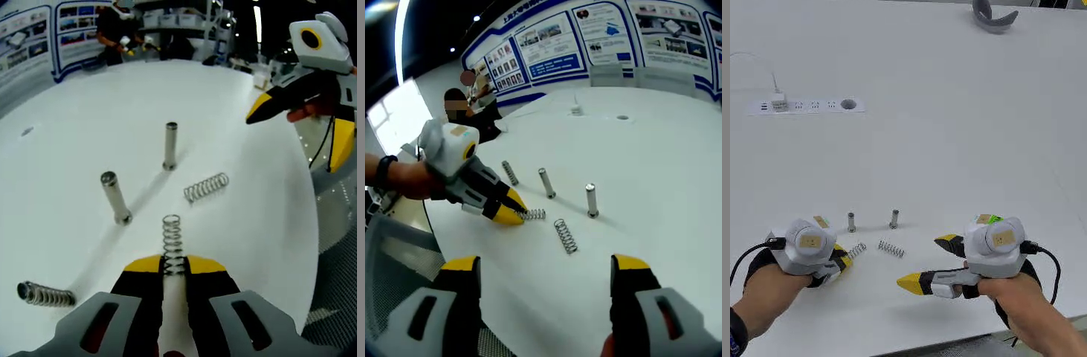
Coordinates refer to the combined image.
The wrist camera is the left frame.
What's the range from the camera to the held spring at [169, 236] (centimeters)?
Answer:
13.1 centimeters
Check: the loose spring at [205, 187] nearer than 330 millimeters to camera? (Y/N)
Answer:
Y
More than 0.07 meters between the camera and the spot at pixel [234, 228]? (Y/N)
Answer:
Y
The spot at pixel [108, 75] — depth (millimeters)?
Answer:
603 millimeters
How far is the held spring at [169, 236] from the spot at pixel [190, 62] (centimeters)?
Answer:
141.9 centimeters
